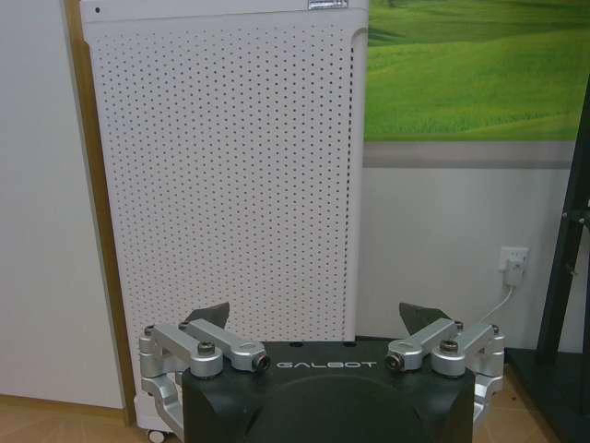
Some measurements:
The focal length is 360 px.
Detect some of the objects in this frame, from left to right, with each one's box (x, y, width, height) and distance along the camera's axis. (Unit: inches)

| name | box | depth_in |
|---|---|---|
| white perforated panel | [85, 9, 281, 341] | 28.2 |
| green landscape picture | [365, 0, 225, 141] | 42.6 |
| white wall socket | [499, 246, 30, 25] | 46.5 |
| white power plug | [503, 258, 22, 29] | 46.0 |
| black metal stand | [507, 78, 83, 365] | 41.7 |

